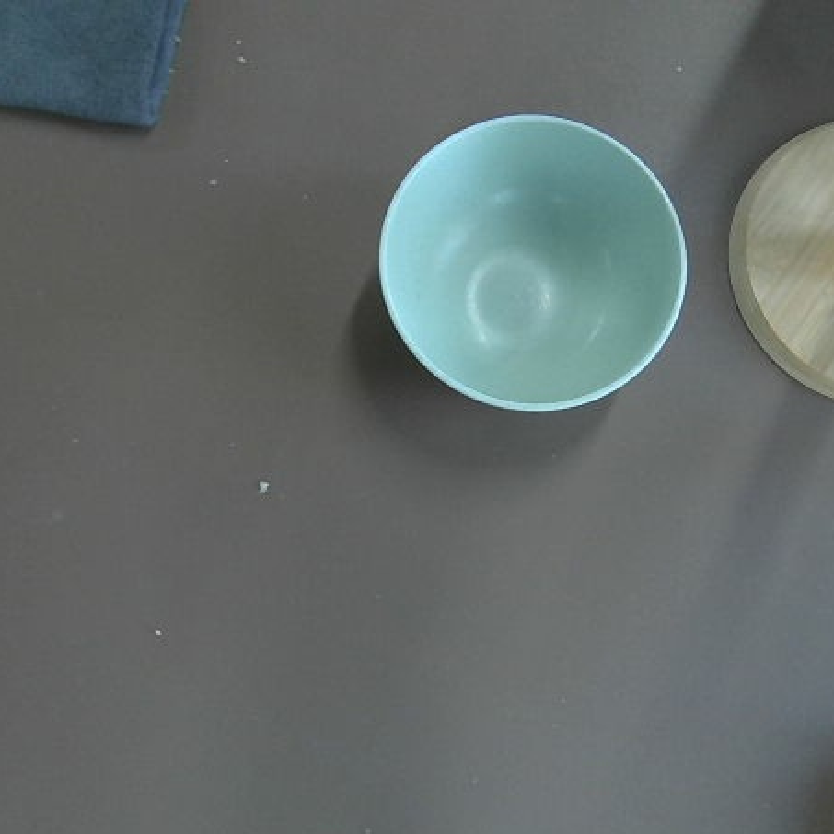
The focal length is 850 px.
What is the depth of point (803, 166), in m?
0.429
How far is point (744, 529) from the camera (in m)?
0.413
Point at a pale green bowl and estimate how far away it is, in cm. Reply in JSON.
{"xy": [531, 256], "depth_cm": 41.6}
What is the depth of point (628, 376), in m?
0.364
